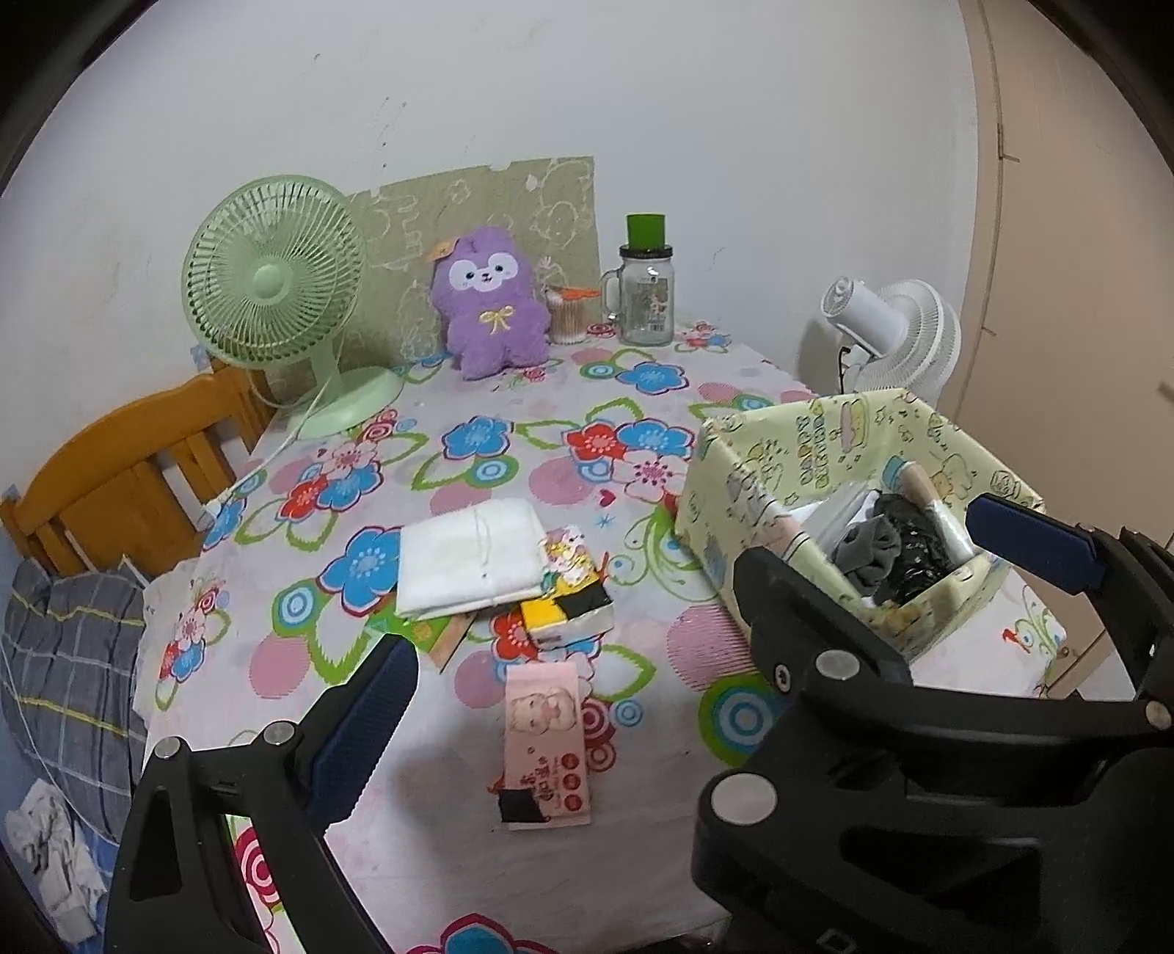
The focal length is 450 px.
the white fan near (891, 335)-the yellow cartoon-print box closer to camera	the yellow cartoon-print box
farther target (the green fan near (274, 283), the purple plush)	the purple plush
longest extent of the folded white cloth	0.092 m
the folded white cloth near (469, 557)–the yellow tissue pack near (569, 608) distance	0.065 m
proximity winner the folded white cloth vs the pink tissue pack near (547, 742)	the pink tissue pack
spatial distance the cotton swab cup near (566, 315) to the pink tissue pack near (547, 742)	0.561 m
